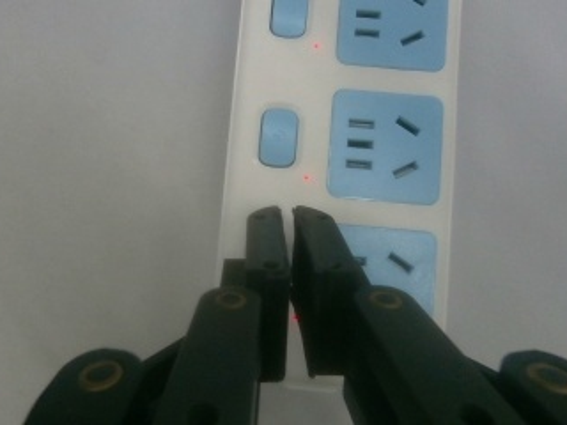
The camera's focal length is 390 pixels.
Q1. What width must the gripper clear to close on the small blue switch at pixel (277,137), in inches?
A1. 0.5

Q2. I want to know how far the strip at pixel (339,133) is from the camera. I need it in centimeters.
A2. 12.0

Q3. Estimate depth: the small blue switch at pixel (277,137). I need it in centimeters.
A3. 12.1

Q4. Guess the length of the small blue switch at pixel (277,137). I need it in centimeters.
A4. 1.9

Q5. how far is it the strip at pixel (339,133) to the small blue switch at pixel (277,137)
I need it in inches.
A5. 0.8

